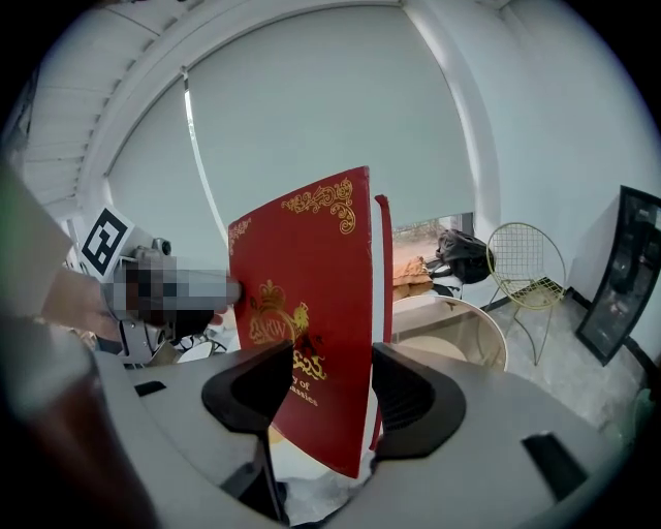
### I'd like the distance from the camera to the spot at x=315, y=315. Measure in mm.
96 mm

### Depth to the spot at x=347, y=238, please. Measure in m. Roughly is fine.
0.08 m

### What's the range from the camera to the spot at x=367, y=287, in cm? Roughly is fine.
8 cm

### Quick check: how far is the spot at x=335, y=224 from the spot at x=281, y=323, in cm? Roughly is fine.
8 cm

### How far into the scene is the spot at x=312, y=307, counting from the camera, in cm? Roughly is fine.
10 cm

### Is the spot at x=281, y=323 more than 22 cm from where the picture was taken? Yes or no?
no

